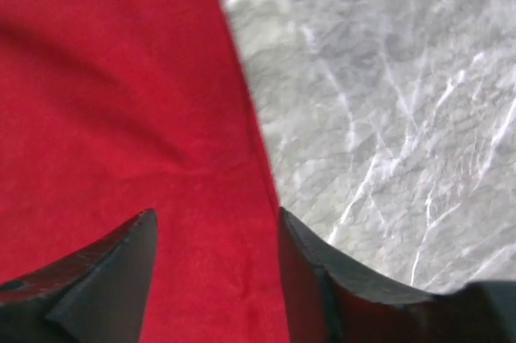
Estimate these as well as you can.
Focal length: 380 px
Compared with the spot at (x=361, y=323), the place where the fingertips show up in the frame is higher.
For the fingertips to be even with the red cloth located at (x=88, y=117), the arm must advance 7.6 centimeters.
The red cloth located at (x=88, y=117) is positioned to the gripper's left.
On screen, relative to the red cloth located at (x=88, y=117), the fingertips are lower.
